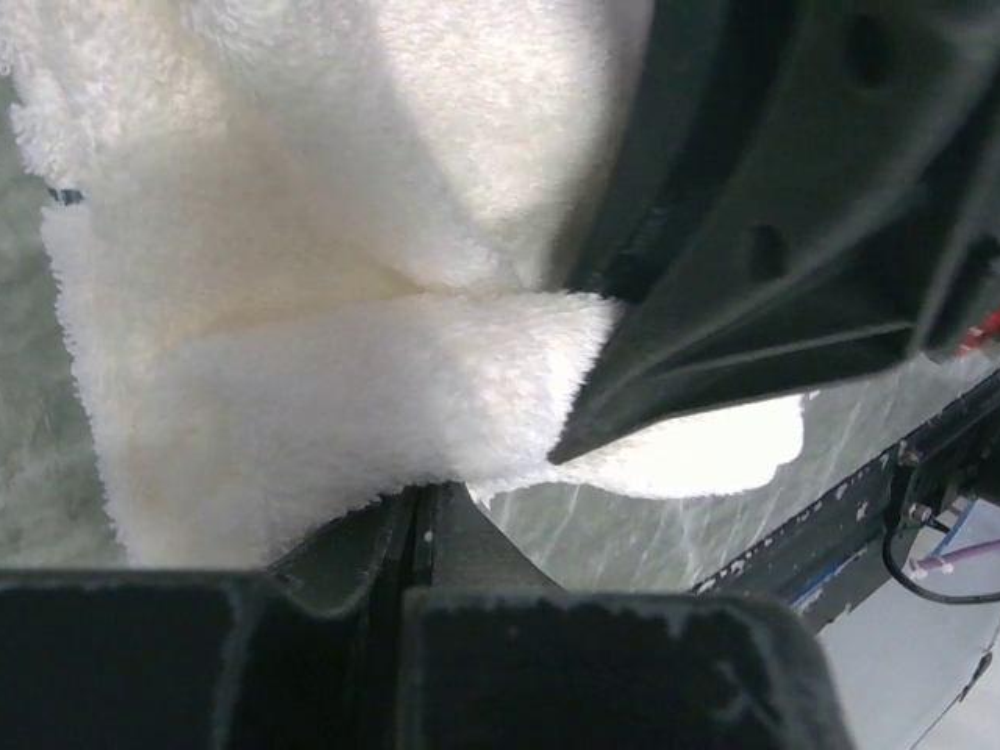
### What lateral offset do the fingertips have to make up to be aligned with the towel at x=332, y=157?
Left: 0.6 inches

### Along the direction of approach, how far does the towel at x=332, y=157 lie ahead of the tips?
0.9 inches

